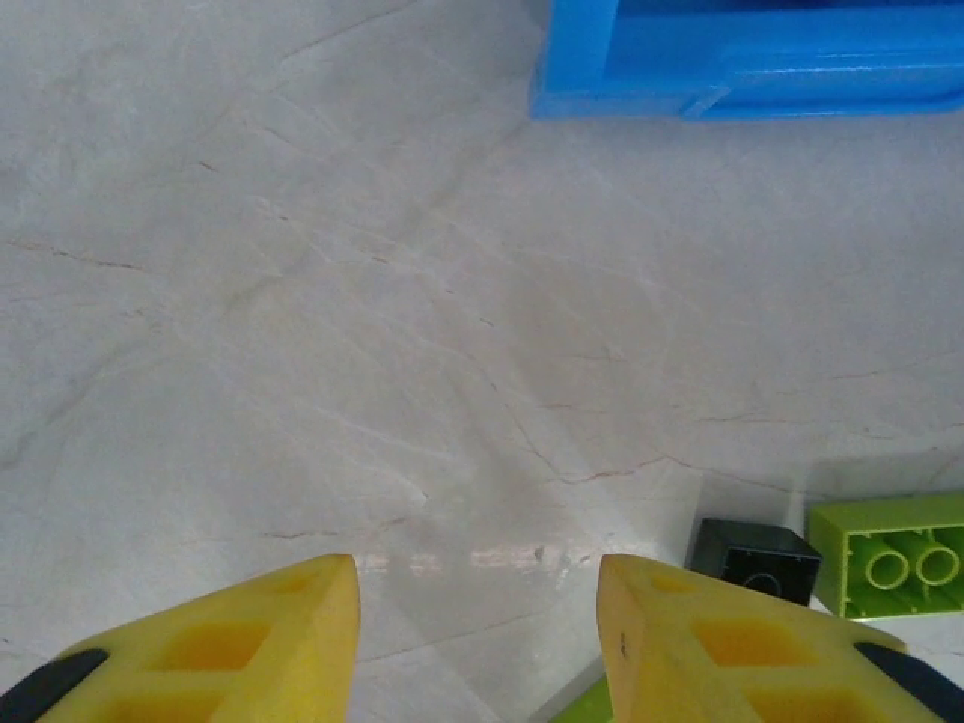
What's the fingertip-to-target distance if the target is the lime-green brick near <901, 553> (mm)? 170 mm.
How far laterally do the gripper fingers have to travel to be aligned with the small black brick near <753, 553> (mm)? 86 mm right.
How much does the wrist need to advance for the fingertips to be even with the small black brick near <753, 553> (mm)? 69 mm.
how far is the hand from the blue tray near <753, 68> at the finger tips
Use mm. 121 mm.
